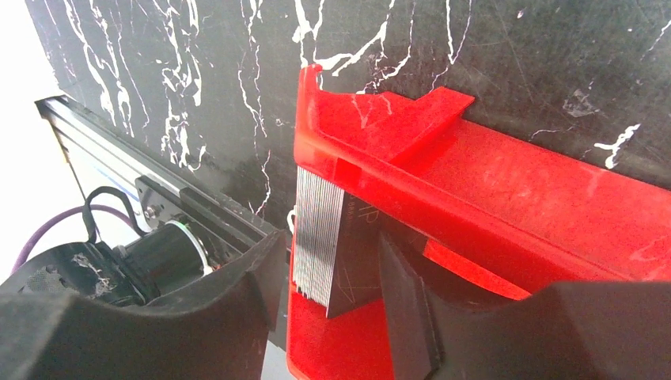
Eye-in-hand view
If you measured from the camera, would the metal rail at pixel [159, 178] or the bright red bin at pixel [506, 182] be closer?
It's the bright red bin.
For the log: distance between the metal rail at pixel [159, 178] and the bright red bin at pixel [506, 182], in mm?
332mm
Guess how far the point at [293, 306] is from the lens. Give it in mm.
Maybe 168mm.
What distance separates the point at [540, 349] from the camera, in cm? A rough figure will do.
Depth: 4cm.
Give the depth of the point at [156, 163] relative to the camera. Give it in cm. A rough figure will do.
Its depth is about 33cm.
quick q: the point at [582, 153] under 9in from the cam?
yes
